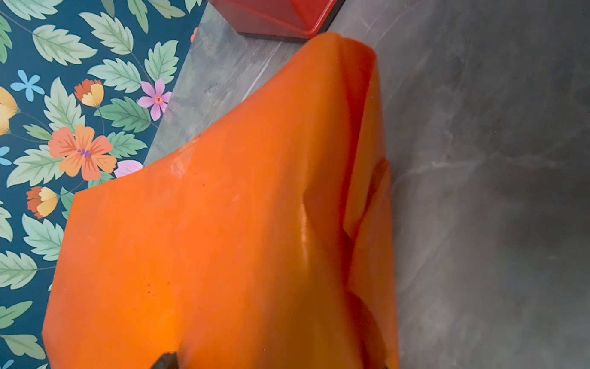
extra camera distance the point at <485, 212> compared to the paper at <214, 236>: 0.02 m
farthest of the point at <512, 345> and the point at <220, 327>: the point at <512, 345>
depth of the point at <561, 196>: 0.11 m
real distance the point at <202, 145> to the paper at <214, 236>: 0.05 m
